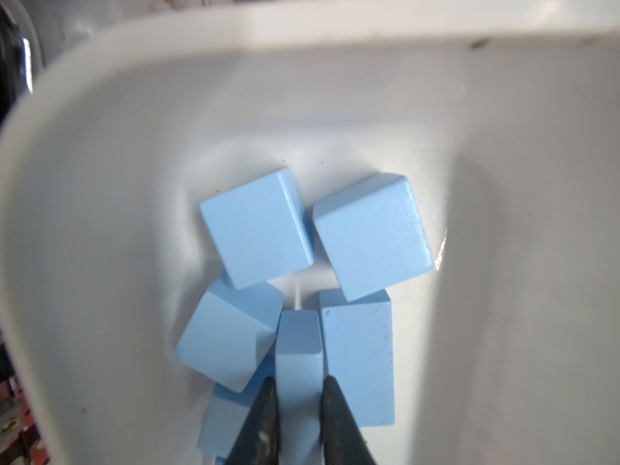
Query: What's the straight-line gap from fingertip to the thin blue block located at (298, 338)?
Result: 1 in
